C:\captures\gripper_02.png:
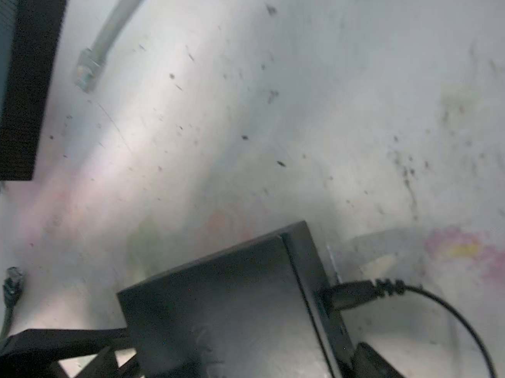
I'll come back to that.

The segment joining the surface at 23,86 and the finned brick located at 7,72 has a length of 12mm.
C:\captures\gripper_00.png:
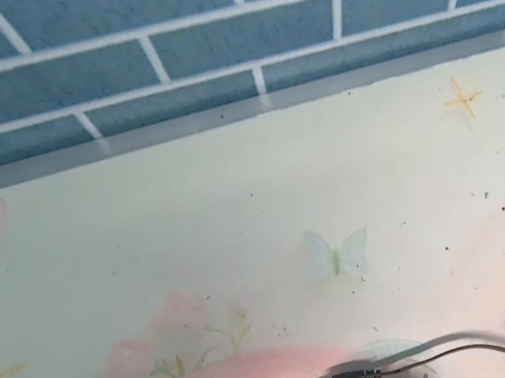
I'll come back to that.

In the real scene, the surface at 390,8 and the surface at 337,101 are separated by 75mm, point to point.
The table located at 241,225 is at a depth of 274mm.
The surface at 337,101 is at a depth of 306mm.
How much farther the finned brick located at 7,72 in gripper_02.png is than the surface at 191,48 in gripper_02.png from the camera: 24mm.
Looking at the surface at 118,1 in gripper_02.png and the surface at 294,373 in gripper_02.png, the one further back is the surface at 118,1 in gripper_02.png.
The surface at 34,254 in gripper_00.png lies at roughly 296mm from the camera.
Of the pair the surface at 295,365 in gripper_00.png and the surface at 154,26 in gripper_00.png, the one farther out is the surface at 154,26 in gripper_00.png.
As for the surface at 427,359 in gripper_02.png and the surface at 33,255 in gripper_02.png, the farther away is the surface at 33,255 in gripper_02.png.
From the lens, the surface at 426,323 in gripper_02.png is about 99mm away.
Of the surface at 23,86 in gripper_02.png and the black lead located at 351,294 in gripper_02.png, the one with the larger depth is the surface at 23,86 in gripper_02.png.
